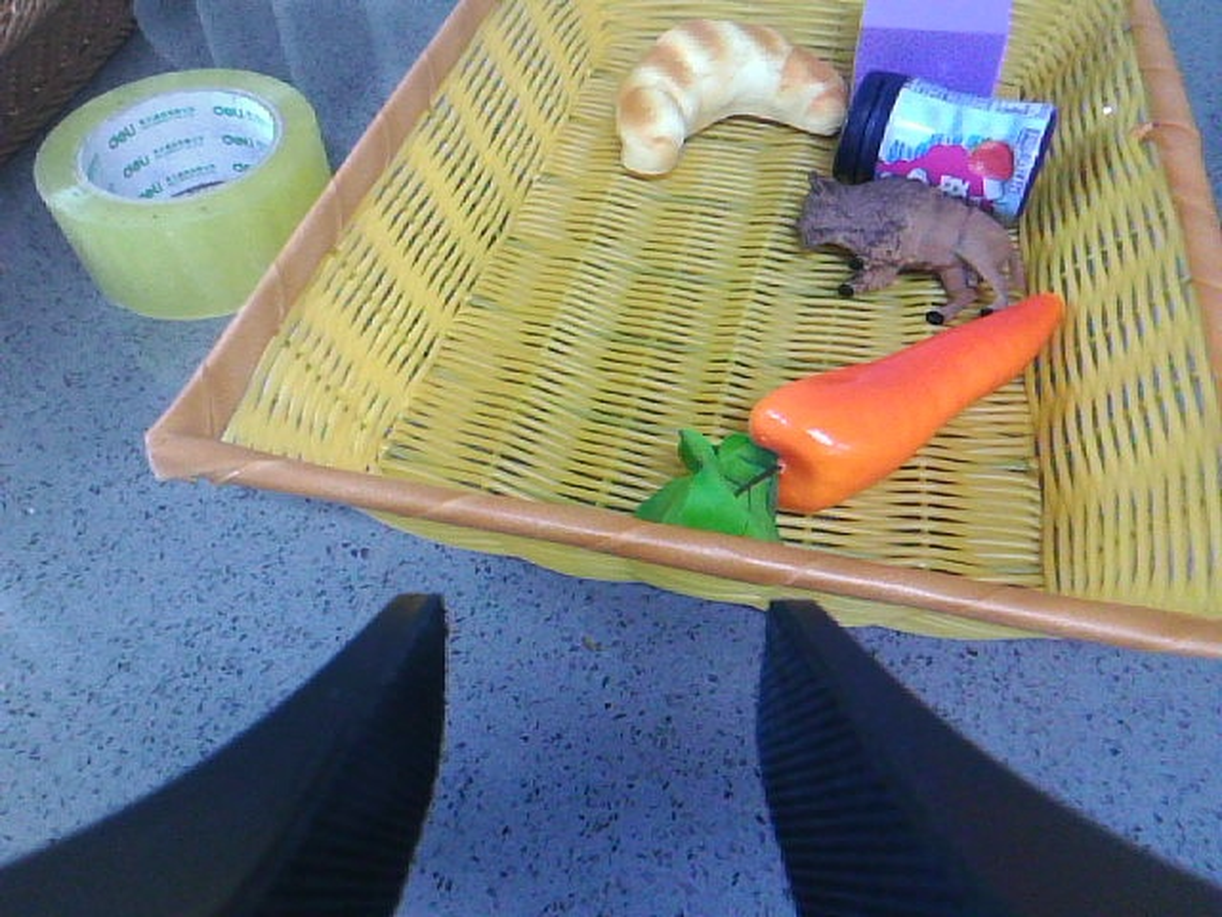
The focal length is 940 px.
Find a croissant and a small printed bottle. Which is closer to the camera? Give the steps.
Croissant: at (707, 71), depth ≈ 42.1 cm
Small printed bottle: at (978, 148), depth ≈ 37.5 cm
Compare the depths: 37.5 < 42.1
Closer: small printed bottle
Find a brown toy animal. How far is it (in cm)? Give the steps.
Location: (902, 224)
Edge pixels: (802, 213), (1025, 283)
Span in pixels = sqrt((1025 - 802)^2 + (283 - 213)^2) = 234 px
True span ≈ 9.0 cm
Distance from the camera = focal length * true span / span in pixels = 940 * 9.0 / 234 = 36.2 cm
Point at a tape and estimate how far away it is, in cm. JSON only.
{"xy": [176, 182], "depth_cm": 42.5}
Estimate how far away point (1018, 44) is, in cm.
46.3
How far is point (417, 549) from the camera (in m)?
0.315
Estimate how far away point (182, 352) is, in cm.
37.8
